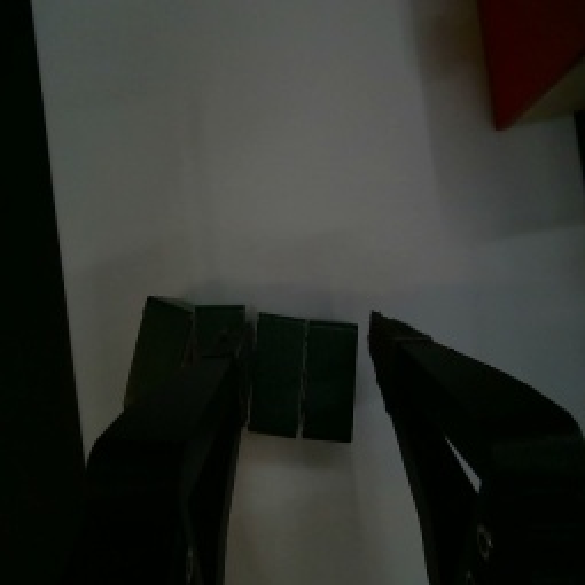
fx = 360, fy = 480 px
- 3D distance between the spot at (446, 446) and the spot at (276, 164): 5.1 inches
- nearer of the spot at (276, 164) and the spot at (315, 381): the spot at (315, 381)
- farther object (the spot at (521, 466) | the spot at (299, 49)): the spot at (299, 49)
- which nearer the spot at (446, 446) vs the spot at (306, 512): the spot at (446, 446)
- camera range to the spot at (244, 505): 7.1 inches
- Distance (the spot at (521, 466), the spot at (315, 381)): 3.3 inches
